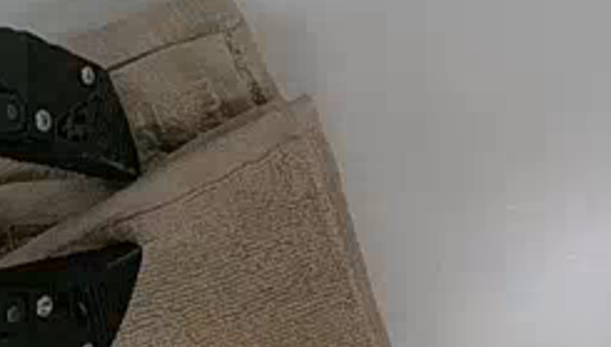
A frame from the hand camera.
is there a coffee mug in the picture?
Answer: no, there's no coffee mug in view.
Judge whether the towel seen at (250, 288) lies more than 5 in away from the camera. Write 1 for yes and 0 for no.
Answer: 1
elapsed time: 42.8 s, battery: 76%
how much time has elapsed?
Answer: 42.8 seconds have elapsed.
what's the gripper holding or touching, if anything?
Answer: a brown, towel-like cloth
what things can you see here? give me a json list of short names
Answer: ["brown cloth", "black gripper fingers", "light grey surface"]
